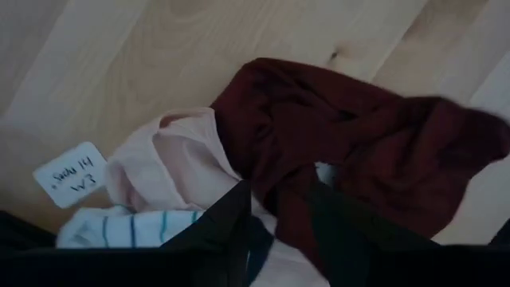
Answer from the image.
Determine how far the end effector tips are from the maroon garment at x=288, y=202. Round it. 8cm, roughly.
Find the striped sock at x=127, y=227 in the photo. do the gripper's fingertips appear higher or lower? In the photo, the gripper's fingertips appear higher than the striped sock at x=127, y=227.
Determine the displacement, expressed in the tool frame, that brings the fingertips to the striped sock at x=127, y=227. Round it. In the end effector's own frame, reaching the striped sock at x=127, y=227 takes a move of 10cm to the left, 5cm down and 4cm forward.
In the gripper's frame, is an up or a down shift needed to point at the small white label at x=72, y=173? Move down.
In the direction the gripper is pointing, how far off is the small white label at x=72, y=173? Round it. 8cm ahead.
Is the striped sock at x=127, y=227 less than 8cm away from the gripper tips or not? nope
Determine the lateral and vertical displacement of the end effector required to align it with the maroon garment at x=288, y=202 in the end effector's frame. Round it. The gripper should go 1cm to the right and 5cm down.
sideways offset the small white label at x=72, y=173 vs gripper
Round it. I'd say 16cm to the left.
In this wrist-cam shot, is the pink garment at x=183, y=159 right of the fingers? nope
